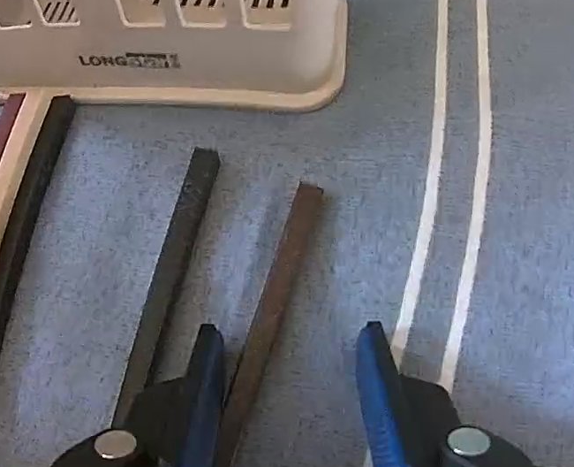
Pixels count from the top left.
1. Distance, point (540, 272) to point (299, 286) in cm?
6.1 cm
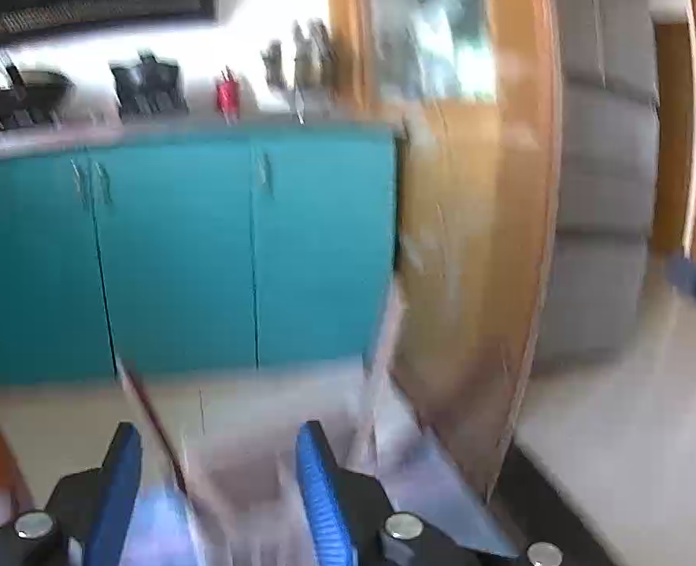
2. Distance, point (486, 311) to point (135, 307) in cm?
90.2 cm
